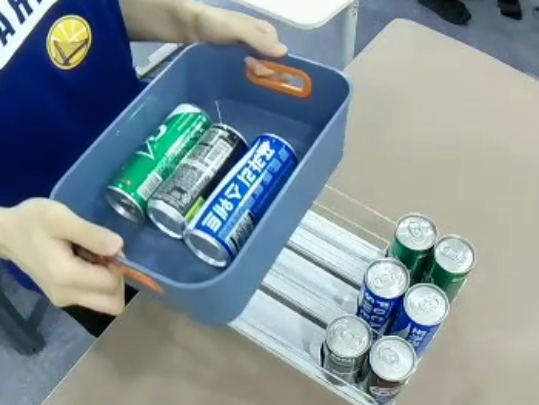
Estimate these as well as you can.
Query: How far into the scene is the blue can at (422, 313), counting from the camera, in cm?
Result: 59.3 centimeters.
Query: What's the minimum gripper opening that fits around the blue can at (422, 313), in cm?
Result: 4.7 centimeters.
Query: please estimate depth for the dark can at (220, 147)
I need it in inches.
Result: 22.1 inches.
